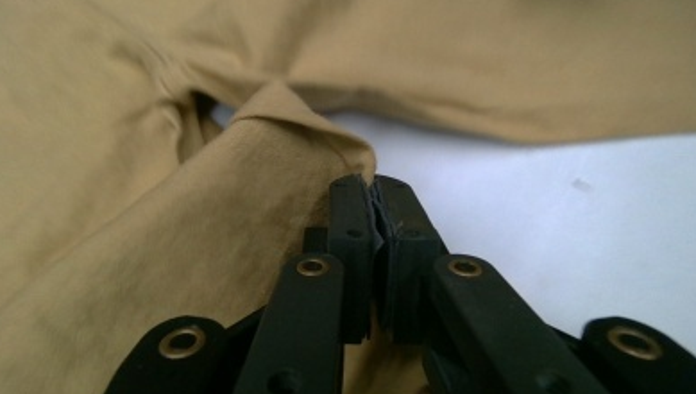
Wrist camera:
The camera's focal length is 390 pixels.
<question>depth of the spot at 258,235</question>
<answer>4.2in</answer>
<question>what depth is the spot at 145,17 at</question>
<answer>6.4in</answer>
<question>i need the depth for the spot at 339,192</question>
<answer>4.0in</answer>
<question>When you look at this picture and think about how far things are from the camera, which would you say is nearer, the spot at 145,40 or the spot at 353,167?</question>
<answer>The spot at 353,167</answer>
